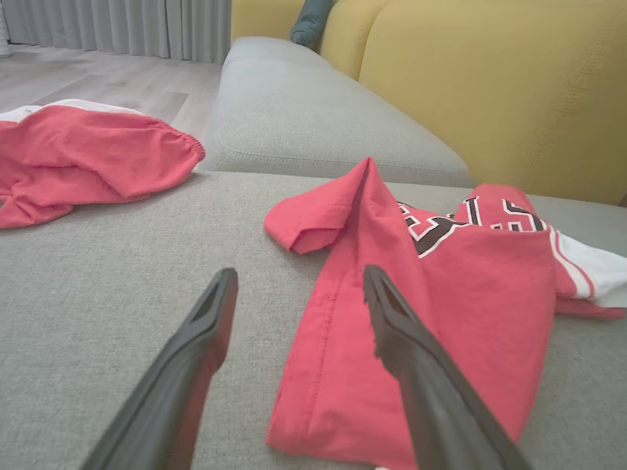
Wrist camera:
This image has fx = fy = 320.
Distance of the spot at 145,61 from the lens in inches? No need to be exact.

Close to 115 in.

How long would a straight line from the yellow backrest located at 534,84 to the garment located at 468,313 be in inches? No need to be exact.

roughly 24 in

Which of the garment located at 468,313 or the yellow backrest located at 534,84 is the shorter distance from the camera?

The garment is closest.

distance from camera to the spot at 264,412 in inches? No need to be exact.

Its depth is about 6 in.

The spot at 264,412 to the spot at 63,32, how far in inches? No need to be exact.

Approximately 162 in.

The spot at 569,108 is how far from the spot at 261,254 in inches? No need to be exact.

Looks like 25 in.

